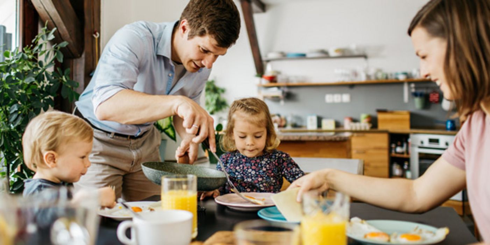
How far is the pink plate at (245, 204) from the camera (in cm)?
130.3
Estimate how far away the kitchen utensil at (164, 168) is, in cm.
132.0
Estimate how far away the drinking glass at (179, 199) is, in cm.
95.0
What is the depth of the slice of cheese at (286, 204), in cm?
104.8
